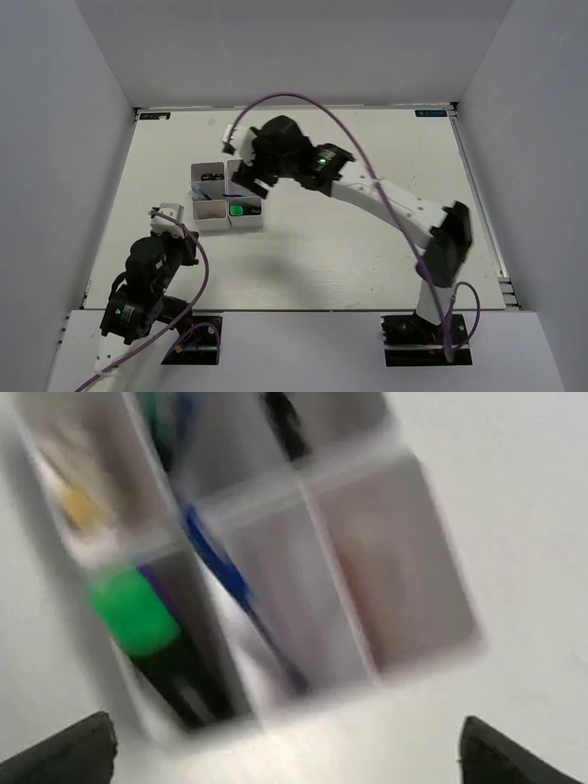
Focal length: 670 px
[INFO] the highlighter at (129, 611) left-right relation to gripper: left
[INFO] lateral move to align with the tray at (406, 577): 2in to the right
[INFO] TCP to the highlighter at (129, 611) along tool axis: 5in
